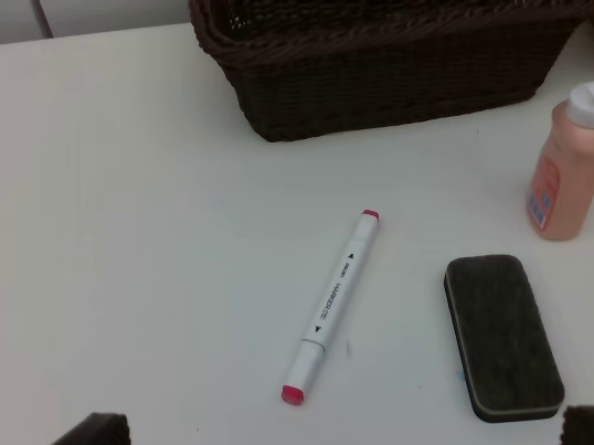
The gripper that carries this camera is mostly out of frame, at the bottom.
The lateral move that lines the hand up with the pink bottle is 15.5 centimeters to the right.
The forward distance from the fingertips along the gripper's pointing direction to the pink bottle is 31.5 centimeters.
In gripper coordinates, the offset from the fingertips to the dark basket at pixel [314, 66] is 0.8 centimeters to the left, 2.0 centimeters up and 40.1 centimeters forward.
